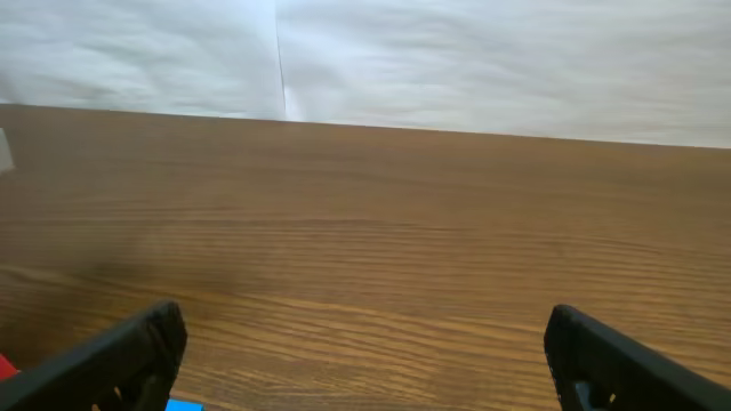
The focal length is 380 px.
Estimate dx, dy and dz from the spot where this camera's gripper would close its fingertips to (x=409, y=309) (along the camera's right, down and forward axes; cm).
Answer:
(3.8, 5.3, 21.0)

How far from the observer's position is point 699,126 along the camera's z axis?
55.5 cm

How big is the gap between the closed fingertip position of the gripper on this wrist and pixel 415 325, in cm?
21.0

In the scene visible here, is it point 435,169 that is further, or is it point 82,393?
point 435,169

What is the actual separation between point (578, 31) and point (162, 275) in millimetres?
588

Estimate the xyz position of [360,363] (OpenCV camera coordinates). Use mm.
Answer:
(-2, 111, 268)

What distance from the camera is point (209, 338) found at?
28.4cm

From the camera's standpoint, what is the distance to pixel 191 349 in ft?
0.902

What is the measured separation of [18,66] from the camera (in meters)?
0.666

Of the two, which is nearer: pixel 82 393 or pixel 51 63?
pixel 82 393

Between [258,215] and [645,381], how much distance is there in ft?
1.287

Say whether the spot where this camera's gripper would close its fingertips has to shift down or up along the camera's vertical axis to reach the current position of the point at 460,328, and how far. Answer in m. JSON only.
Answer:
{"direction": "down", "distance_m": 0.063}

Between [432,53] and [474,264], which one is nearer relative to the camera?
[474,264]

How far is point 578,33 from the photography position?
1.664ft

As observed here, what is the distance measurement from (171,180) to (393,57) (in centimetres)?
35.8

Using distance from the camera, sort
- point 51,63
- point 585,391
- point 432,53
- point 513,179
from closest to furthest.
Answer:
point 585,391
point 513,179
point 432,53
point 51,63

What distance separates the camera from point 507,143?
57.7cm

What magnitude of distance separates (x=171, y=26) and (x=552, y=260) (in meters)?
0.634

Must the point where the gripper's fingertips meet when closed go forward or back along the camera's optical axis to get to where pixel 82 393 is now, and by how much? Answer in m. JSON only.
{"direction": "back", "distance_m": 0.035}

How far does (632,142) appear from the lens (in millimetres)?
581

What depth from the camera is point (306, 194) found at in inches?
17.96

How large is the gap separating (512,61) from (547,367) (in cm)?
43.4

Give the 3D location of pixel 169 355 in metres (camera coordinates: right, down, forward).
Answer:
(-0.048, 0.036, 0.091)

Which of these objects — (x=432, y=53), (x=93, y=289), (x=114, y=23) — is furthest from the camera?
(x=114, y=23)

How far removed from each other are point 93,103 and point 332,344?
2.277 ft

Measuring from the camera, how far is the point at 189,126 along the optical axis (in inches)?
24.59

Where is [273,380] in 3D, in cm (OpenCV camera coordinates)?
(-6.2, 11.8, 25.6)
